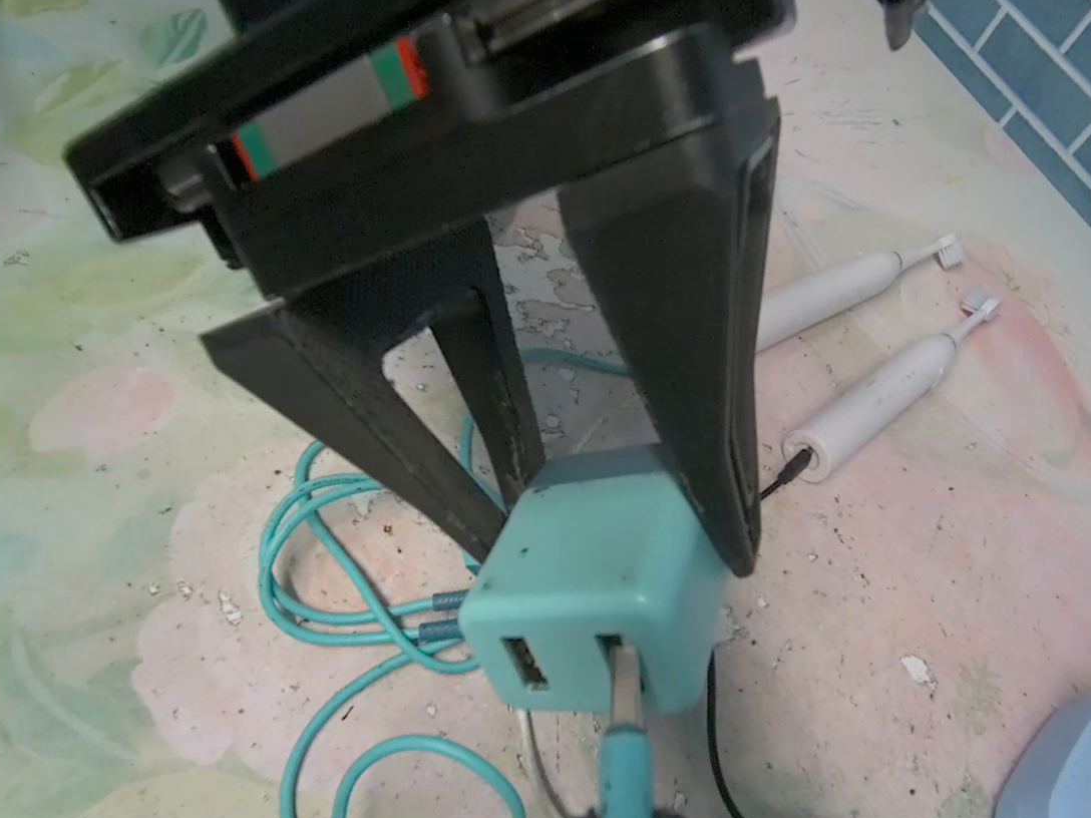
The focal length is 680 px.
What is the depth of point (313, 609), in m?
0.223
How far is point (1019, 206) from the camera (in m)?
0.519
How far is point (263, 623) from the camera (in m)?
0.220
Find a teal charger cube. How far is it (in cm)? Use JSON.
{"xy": [605, 569], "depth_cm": 11.3}
